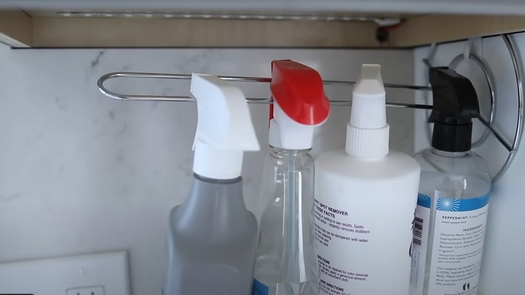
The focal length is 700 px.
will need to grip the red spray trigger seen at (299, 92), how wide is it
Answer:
Looks like 1.7 inches.
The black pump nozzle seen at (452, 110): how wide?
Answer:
I'd say 1.8 inches.
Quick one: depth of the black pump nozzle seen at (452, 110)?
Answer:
Its depth is about 25.9 inches.
